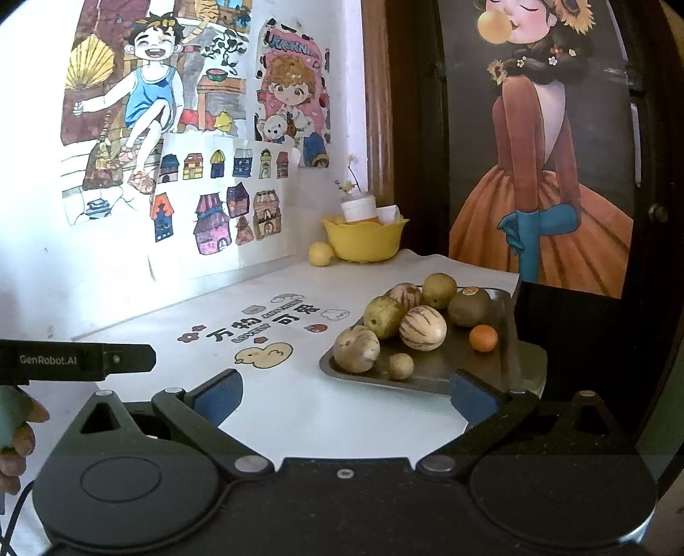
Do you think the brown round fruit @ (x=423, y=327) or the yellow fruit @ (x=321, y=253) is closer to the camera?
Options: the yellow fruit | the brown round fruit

the brown round fruit

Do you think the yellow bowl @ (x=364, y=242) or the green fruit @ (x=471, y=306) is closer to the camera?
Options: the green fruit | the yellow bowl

the green fruit

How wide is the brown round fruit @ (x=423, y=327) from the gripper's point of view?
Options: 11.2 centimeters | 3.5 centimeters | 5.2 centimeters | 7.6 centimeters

5.2 centimeters

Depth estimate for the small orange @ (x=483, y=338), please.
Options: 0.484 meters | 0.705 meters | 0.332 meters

0.332 meters

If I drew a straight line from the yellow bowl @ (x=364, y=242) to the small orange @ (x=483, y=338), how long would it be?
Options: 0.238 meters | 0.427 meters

0.427 meters

